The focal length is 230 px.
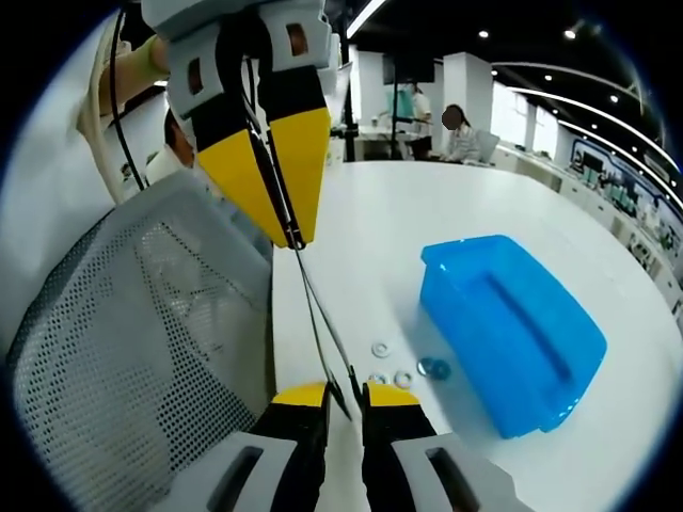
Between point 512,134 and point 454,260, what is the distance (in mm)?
5937

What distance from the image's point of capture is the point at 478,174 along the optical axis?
0.622 m

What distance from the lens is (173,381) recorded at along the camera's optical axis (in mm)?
120

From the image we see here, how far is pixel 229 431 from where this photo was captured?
0.123 metres

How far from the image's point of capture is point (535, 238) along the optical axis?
0.978ft

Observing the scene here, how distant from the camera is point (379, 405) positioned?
0.077 m

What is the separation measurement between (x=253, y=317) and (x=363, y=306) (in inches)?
4.36

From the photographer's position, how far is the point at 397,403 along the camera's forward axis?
0.078m

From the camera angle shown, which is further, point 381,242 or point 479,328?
point 381,242

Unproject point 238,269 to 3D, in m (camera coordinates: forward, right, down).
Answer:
(0.217, -0.110, -0.006)

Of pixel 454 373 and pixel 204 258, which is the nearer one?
pixel 454 373

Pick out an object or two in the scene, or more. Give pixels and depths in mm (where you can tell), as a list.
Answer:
- blue container (512, 332): 161 mm
- tweezers (326, 322)
- washers (381, 348): 168 mm
- counter (363, 213): 348 mm

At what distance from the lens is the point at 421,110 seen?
1452 millimetres

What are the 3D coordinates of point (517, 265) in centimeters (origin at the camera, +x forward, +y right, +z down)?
(18.1, 17.7, -1.0)

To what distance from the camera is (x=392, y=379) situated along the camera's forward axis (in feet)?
0.481

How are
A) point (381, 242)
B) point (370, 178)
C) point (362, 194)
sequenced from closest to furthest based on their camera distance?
point (381, 242) → point (362, 194) → point (370, 178)

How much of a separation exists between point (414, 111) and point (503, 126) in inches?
159.97

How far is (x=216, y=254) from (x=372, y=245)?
0.181 meters
